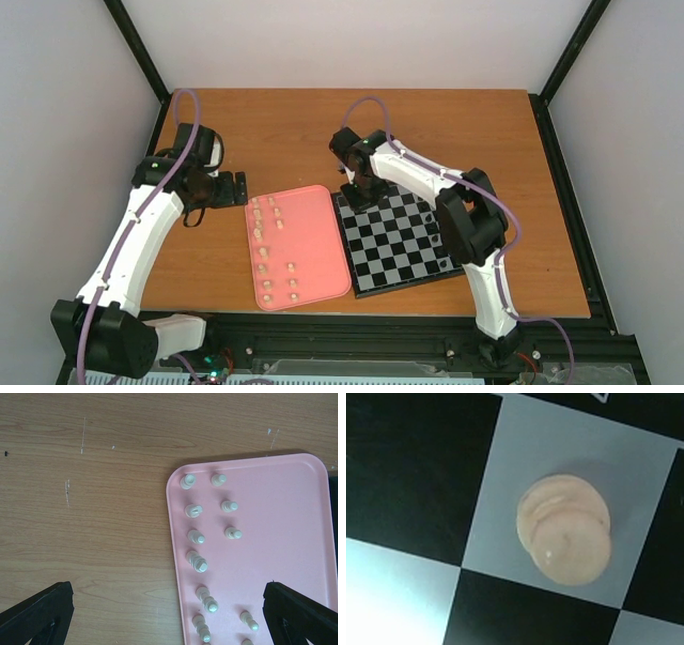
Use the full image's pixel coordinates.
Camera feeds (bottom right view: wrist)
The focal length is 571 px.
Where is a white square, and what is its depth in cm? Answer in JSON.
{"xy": [636, 473], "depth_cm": 10.1}
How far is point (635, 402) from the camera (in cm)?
9.7
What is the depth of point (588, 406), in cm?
9.7
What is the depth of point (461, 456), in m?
0.100
